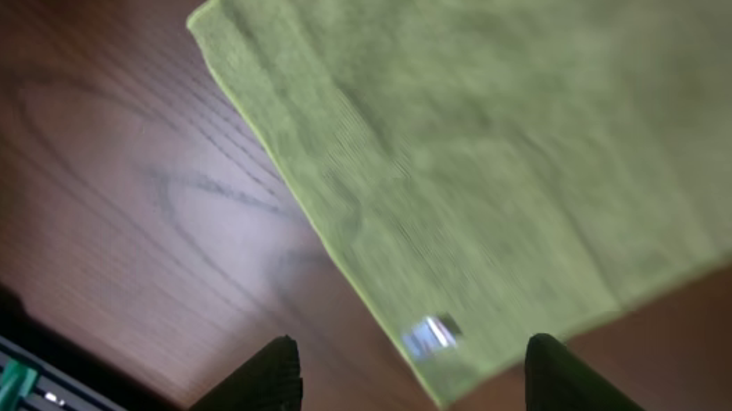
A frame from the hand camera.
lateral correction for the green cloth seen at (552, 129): Right
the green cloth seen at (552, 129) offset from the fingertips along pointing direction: 7.6 in
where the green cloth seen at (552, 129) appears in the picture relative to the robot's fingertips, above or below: Above
